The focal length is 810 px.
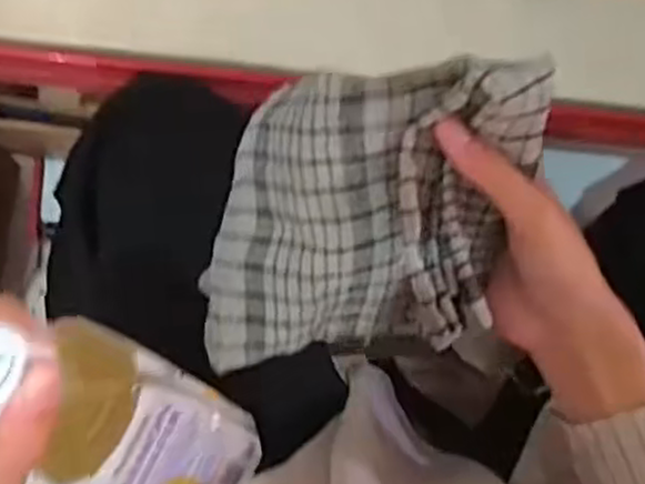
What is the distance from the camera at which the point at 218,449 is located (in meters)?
0.389

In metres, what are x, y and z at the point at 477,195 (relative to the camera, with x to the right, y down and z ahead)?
(0.068, -0.020, 0.358)

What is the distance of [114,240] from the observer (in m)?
0.538

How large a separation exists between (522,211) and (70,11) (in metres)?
0.386

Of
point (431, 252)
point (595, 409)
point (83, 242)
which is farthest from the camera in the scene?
point (83, 242)

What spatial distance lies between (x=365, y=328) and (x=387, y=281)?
0.035m

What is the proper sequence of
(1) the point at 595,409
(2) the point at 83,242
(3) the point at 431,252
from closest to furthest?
(3) the point at 431,252
(1) the point at 595,409
(2) the point at 83,242

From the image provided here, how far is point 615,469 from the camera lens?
1.265ft

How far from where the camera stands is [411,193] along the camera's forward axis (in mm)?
338

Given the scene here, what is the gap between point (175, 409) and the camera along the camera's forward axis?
13.12 inches

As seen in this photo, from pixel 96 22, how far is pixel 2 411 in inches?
15.48

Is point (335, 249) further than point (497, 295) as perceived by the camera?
No

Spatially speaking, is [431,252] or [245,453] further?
[245,453]

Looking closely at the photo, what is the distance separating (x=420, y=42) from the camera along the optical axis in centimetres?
61.9

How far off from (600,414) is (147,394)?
212 millimetres

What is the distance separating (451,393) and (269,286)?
1.497ft

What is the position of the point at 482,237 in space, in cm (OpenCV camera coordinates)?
(7.2, -0.2, 36.9)

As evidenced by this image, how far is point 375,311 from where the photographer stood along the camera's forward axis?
391mm

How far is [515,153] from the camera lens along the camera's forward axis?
34.3 cm

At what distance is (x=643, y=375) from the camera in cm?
37.6

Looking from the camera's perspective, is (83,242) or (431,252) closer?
(431,252)

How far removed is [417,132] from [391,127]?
0.038ft

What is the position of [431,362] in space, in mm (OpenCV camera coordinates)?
(104, 115, 778)
